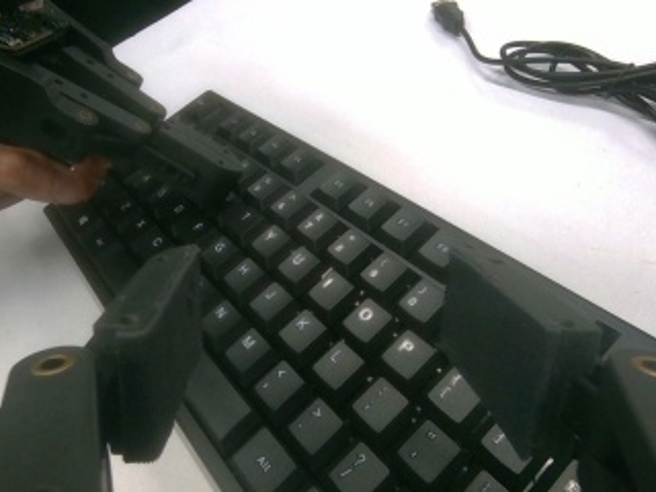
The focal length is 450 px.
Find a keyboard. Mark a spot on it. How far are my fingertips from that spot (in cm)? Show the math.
Where the fingertips would meet: at (317, 272), depth ≈ 11.2 cm
Keyboard: at (333, 404), depth ≈ 14.8 cm
Forward = object depth - fingertip depth = 14.8 - 11.2 = 3.6 cm
Right of the fingertips ≈ 0.8 cm
Down from the fingertips ≈ 4.6 cm
Total distance = sqrt(forward^2 + right^2 + down^2) = sqrt(3.6^2 + 0.8^2 + 4.6^2) = 5.9 cm
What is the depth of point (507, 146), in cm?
22.4
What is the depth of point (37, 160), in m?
0.19
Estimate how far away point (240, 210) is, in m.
0.21
